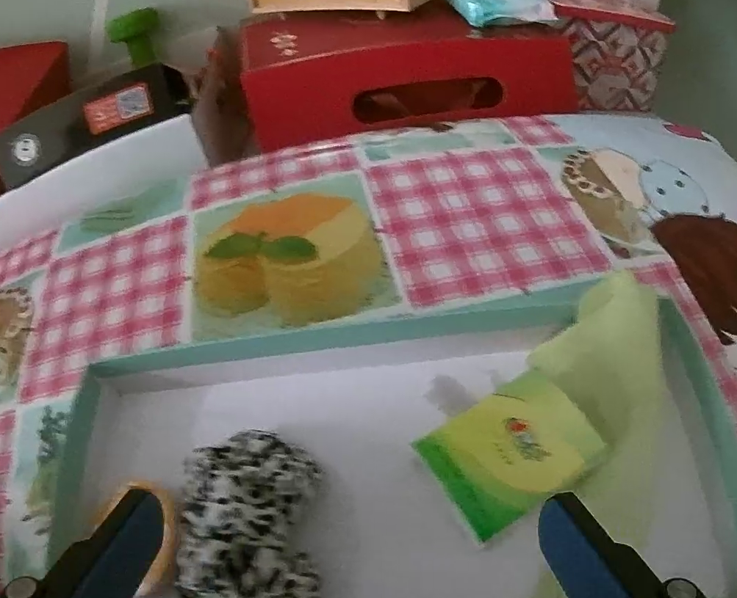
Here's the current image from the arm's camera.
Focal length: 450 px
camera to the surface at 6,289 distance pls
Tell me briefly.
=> Around 280mm.
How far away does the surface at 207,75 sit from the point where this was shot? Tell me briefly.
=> Around 396mm.
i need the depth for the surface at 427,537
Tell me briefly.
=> Around 157mm.
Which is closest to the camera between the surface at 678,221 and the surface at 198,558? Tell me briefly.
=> It's the surface at 198,558.
